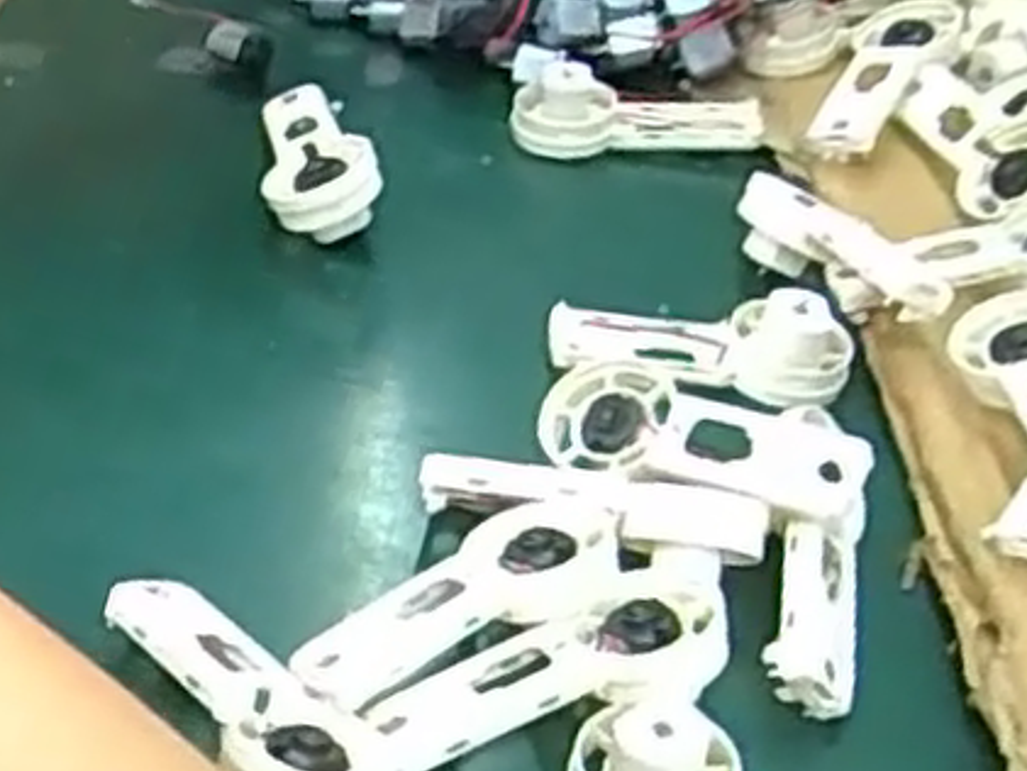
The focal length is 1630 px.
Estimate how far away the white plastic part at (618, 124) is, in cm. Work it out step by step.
Opposite edges: (511, 96), (759, 150)
Physical size ≈ 9.8 cm
Size in the image = √((759 - 511)² + (150 - 96)²) = 254 px
Distance from the camera = focal length · physical size / size in the image = 1630 · 9.8 / 254 = 62.9 cm
